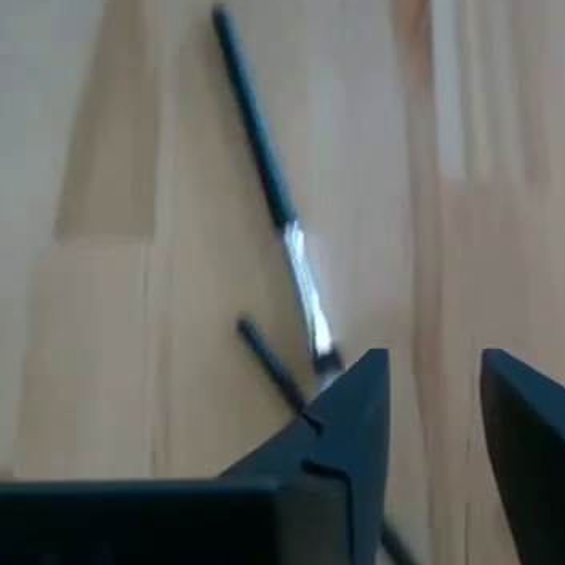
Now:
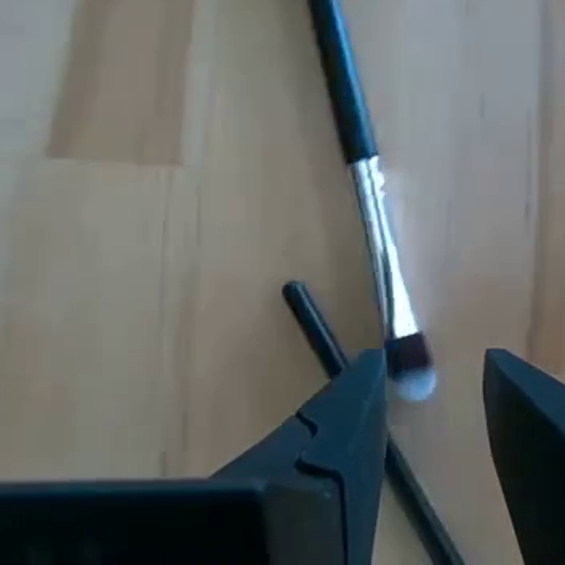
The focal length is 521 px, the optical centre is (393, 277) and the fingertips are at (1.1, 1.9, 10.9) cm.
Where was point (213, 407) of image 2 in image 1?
[190, 418]
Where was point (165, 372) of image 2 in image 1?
[151, 393]
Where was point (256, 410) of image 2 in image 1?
[223, 418]
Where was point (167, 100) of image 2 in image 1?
[142, 189]
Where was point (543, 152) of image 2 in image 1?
[414, 213]
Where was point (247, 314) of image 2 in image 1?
[208, 346]
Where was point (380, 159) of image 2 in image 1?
[299, 221]
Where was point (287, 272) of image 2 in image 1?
[237, 313]
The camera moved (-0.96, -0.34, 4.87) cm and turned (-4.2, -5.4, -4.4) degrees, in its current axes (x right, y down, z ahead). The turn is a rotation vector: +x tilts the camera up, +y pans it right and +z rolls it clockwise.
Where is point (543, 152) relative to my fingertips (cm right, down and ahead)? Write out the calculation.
Same point in image 1: (414, 213)
Lens distortion: small
Without the rotation = (414, 213) rotated by (4.2, 5.4, 4.4) degrees = (470, 177)
Disparity in x = 470 - 543 = -73 px
Pixels from centre = 470 - 393 = 77 px
Depth = (focal length * move right - pixels from centre * move ahead) / disparity = (521 * (-0.96) - 77 * 4.87) / (-73) = (-500.16 - 374.99) / (-73) = -875.15 / (-73) = 12.0 cm
Right of the camera = (x - centre x) * depth / focal length = (543 - 393) * 12.0 / 521 = 3.5 cm
Down from the camera = (y - centre y) * depth / focal length = (152 - 277) * 12.0 / 521 = -2.9 cm
From the fingertips = (right, down, depth) - fingertips = (3.5, -2.9, 12.0) - (1.1, 1.9, 10.9) = (2.4, -4.8, 1.1) cm
Would the fingertips close on that exact spot? no
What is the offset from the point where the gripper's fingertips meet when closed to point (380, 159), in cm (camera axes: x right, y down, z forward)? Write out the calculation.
Same point in image 1: (299, 221)
Lens distortion: small
Without the rotation = (299, 221) rotated by (4.2, 5.4, 4.4) degrees = (354, 178)
Disparity in x = 354 - 380 = -26 px
Pixels from centre = 354 - 393 = -39 px
Depth = (focal length * move right - pixels from centre * move ahead) / disparity = (521 * (-0.96) - (-39) * 4.87) / (-26) = (-500.16 - (-189.93)) / (-26) = -310.23 / (-26) = 11.9 cm
Right of the camera = (x - centre x) * depth / focal length = (380 - 393) * 11.9 / 521 = -0.3 cm
Down from the camera = (y - centre y) * depth / focal length = (159 - 277) * 11.9 / 521 = -2.7 cm
From the fingertips = (right, down, depth) - fingertips = (-0.3, -2.7, 11.9) - (1.1, 1.9, 10.9) = (-1.4, -4.6, 1.0) cm
Would the fingertips close on that exact spot? no
